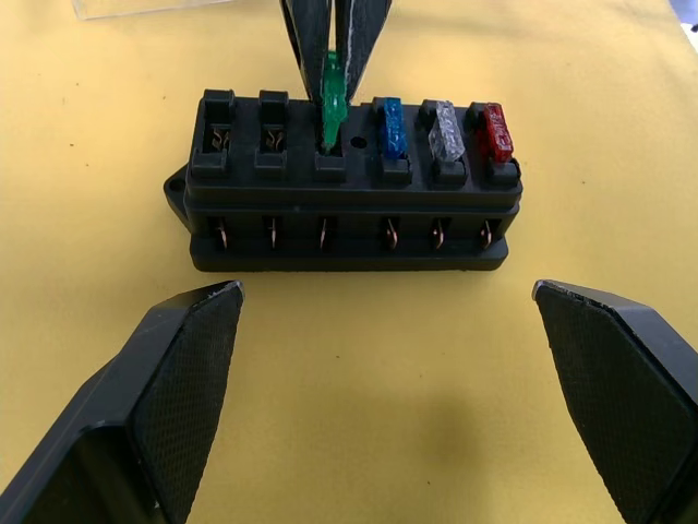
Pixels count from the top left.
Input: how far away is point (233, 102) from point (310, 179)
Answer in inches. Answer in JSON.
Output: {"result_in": 1.3}
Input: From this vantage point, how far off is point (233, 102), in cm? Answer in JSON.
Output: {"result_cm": 11.8}
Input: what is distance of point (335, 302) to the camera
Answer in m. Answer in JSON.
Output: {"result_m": 0.124}
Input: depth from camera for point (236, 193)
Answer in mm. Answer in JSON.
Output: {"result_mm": 108}
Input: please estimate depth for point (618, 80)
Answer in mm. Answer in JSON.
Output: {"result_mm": 198}
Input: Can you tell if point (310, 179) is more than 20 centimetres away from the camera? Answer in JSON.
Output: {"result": false}
